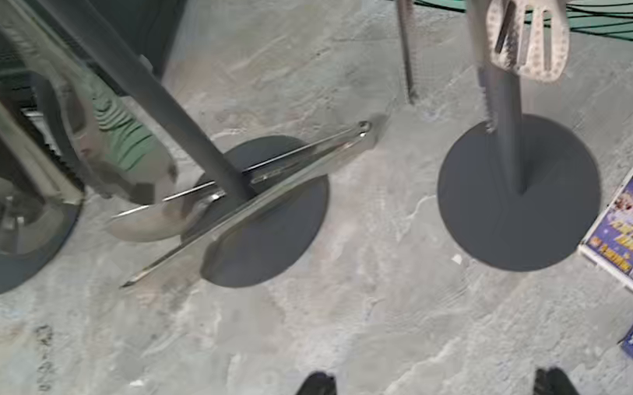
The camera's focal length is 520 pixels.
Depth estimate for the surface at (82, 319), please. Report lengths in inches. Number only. 20.7
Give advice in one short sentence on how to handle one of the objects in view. Grip both arms of the metal tongs together so they don't spring apart.
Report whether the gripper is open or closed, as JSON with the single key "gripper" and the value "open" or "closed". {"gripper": "open"}
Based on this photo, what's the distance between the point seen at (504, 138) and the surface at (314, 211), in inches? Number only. 7.7
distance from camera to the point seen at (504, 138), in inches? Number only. 14.6
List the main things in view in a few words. Metal tongs, slotted utensil, dark posts with round bases, colourful box
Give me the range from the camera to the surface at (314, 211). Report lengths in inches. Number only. 19.7
